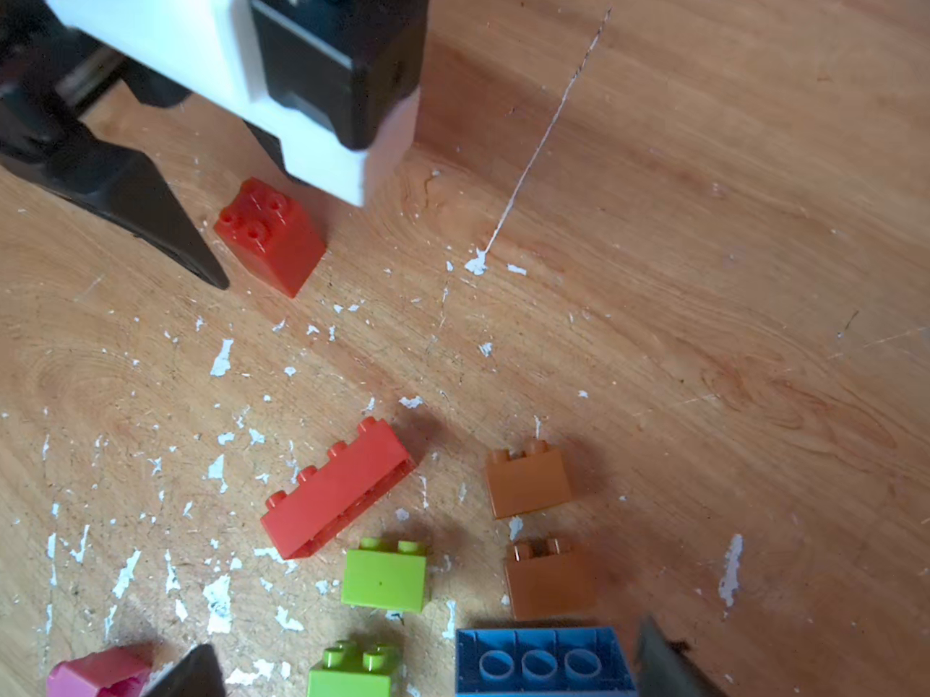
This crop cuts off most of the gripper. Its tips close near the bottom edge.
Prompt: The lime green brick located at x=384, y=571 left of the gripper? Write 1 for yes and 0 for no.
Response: 1

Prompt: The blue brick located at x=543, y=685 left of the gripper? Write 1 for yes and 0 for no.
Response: 0

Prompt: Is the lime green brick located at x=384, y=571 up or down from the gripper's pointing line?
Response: For pointing at the lime green brick located at x=384, y=571, the required vertical shift in gripper coordinates is down.

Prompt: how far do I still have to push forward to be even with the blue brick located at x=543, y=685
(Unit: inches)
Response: Projected onto the approach axis, the distance from the fingertips to the blue brick located at x=543, y=685 comes to 2.1 in.

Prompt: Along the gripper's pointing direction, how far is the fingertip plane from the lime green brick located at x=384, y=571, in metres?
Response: Counting only the direction the gripper points, the lime green brick located at x=384, y=571 is ahead of the jaw tips by 0.077 m.

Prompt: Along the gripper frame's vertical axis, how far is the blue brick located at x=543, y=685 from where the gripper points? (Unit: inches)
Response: The gripper's vertical error to the blue brick located at x=543, y=685, expressed in its own frame, is 3.2 in down.

